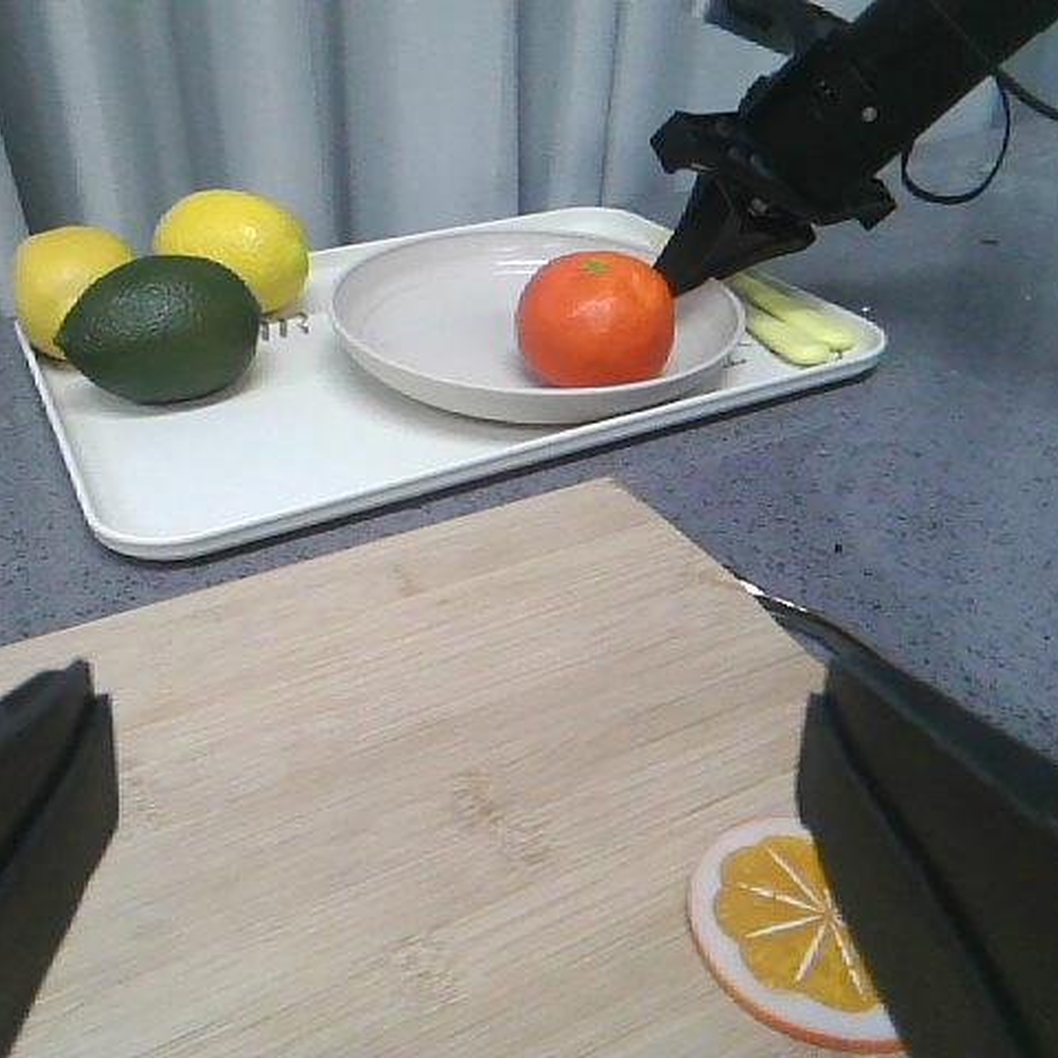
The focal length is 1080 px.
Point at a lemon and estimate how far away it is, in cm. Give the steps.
Location: (245, 245)
Edges: (175, 203), (306, 280)
Span in the image = sqrt((306 - 175)^2 + (280 - 203)^2) = 152 px
Actual span ≈ 7.7 cm
Distance from the camera = focal length * actual span / span in the image = 1080 * 7.7 / 152 = 54.7 cm
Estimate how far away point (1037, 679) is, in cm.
33.1
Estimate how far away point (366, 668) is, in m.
0.32
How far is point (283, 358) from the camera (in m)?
0.54
